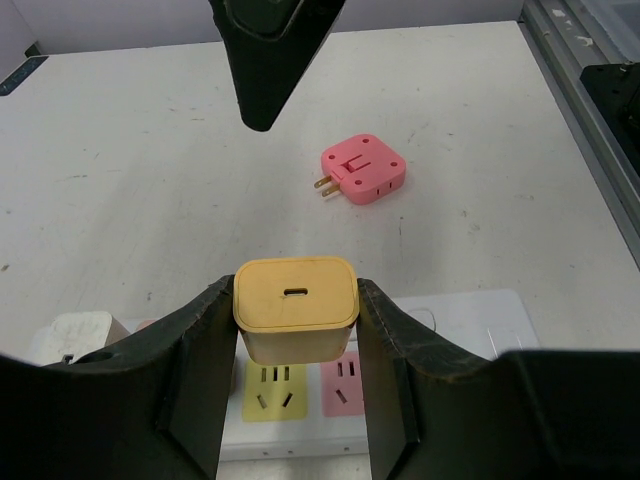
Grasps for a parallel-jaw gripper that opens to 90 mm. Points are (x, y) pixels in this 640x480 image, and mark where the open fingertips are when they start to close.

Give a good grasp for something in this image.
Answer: [[307, 177], [412, 172]]

